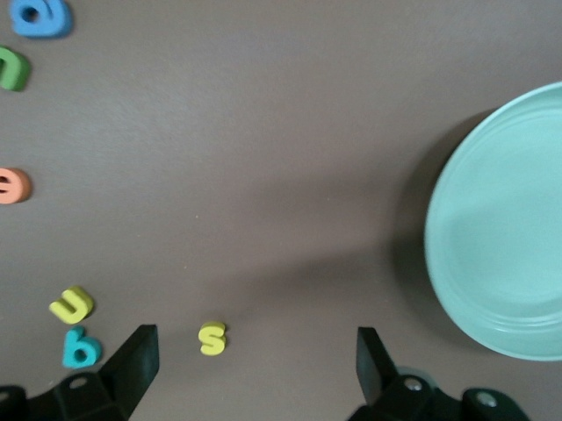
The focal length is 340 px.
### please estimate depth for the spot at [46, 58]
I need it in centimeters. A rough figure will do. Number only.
23

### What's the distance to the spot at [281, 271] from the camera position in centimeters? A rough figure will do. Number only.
26

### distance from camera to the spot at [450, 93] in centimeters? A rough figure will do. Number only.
24

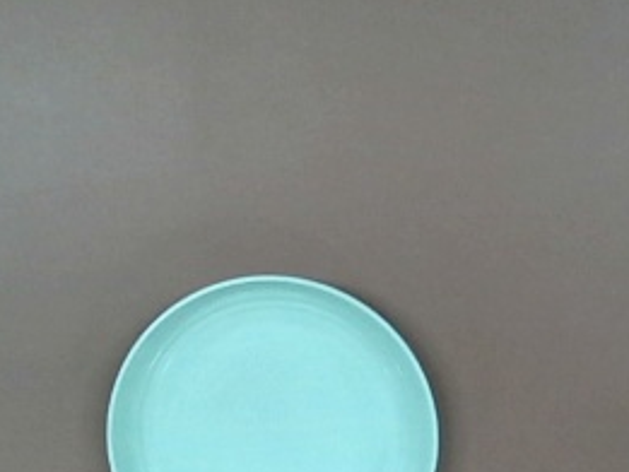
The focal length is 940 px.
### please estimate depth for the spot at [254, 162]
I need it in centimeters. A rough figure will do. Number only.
57

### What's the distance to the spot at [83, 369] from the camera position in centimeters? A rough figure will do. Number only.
58

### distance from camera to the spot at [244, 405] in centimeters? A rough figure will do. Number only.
57

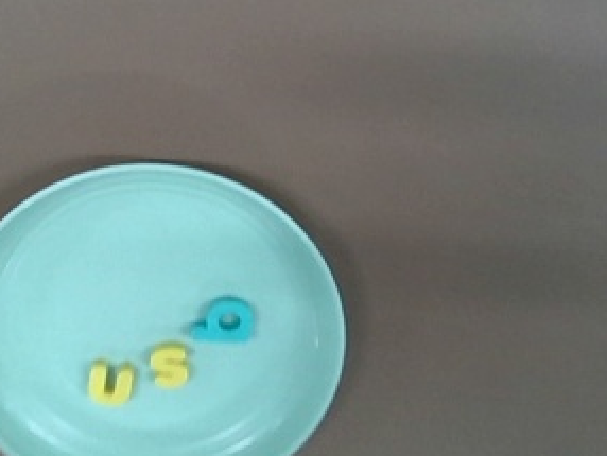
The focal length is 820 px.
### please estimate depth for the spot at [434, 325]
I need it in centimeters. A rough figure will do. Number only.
46

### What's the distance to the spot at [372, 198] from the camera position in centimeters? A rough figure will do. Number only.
42

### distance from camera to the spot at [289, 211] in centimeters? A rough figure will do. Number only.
42

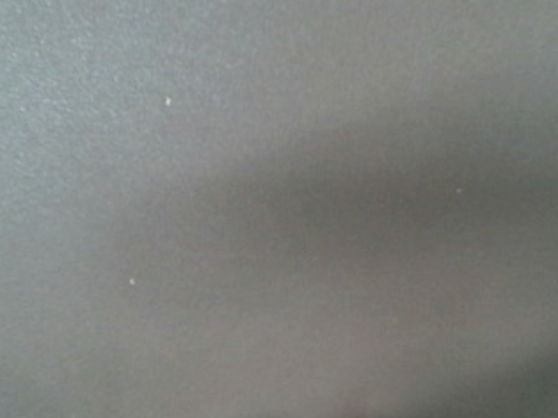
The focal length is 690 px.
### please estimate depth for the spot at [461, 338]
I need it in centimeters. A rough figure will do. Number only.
15

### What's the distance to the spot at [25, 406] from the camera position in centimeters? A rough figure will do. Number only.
16

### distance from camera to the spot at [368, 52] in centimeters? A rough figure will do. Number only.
15

